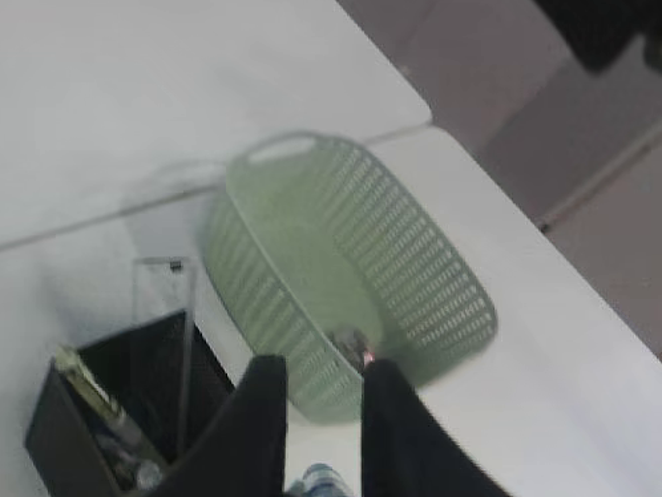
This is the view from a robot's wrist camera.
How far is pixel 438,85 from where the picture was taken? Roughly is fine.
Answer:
I'd estimate 1926 mm.
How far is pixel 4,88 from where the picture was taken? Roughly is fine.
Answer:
I'd estimate 519 mm.
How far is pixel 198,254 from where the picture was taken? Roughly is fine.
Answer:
I'd estimate 509 mm.
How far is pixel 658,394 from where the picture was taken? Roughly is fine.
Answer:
I'd estimate 667 mm.
